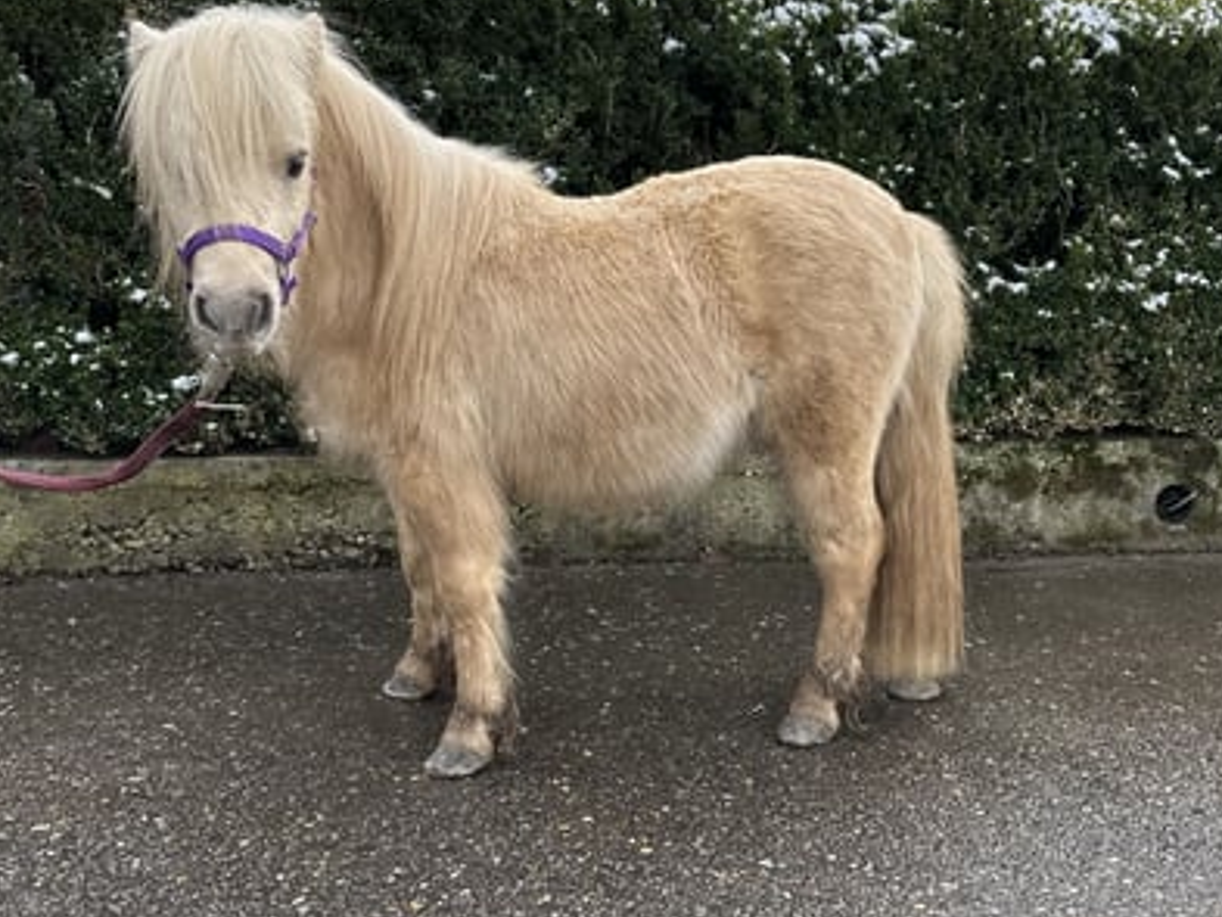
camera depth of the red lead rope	7.3 ft
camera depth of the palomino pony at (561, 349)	6.7 ft
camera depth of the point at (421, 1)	9.2 ft
